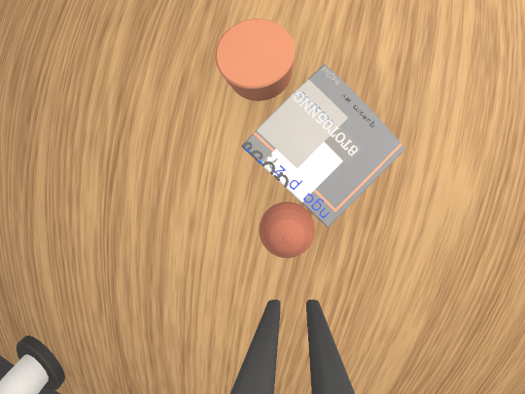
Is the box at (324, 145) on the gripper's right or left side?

right

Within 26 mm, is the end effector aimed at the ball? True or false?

true

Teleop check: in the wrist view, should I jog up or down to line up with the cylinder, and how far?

up 123 mm

